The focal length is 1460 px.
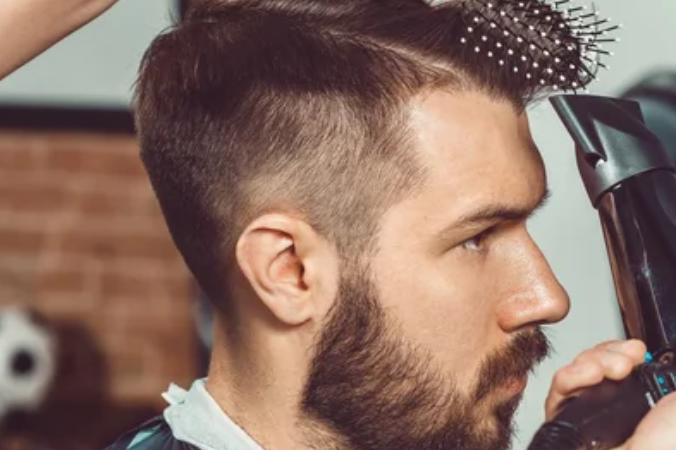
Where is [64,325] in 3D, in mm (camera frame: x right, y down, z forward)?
(-710, 261, 3839)

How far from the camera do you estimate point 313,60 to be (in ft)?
4.03

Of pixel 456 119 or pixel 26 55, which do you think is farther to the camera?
pixel 456 119

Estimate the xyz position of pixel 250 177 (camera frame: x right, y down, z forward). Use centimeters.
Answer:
(-7, -4, 125)

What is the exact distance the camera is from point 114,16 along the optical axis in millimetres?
3694

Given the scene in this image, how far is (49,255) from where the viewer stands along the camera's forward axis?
3824 mm

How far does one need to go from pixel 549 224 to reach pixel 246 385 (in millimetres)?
1512

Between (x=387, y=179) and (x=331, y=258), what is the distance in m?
0.08

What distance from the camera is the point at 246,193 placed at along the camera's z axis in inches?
49.3

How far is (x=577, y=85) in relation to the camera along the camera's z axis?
1262 mm

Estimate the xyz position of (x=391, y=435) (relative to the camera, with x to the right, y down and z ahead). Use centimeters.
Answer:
(5, 18, 127)

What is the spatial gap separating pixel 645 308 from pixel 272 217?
320 mm

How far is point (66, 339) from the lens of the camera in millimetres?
3844

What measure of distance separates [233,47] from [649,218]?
380 mm

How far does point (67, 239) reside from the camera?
12.5 feet

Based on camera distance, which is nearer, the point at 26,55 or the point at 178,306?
the point at 26,55

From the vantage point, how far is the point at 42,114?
3.79m

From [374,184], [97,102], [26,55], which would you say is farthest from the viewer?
[97,102]

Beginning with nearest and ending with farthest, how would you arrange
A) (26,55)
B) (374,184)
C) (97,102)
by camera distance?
(26,55), (374,184), (97,102)

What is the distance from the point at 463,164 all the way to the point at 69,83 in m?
2.66

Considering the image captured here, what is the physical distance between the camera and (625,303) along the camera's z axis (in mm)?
1166

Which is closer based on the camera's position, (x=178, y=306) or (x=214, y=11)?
(x=214, y=11)

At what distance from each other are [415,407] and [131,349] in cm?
261
